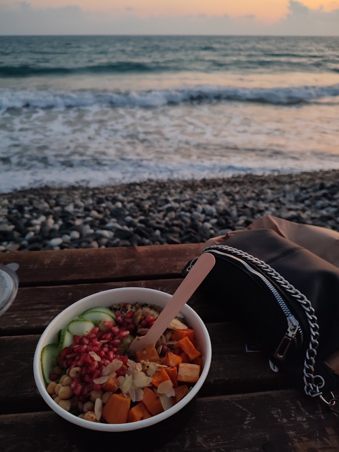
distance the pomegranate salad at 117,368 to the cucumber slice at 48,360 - 6.5 cm
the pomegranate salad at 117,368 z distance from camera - 45.4 cm
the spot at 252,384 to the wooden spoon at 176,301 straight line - 12.8 cm
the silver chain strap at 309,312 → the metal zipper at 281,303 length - 2.8 cm
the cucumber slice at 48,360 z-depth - 47.0 cm
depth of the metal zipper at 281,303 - 51.7 cm
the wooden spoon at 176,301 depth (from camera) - 47.0 cm
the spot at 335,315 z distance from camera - 51.8 cm
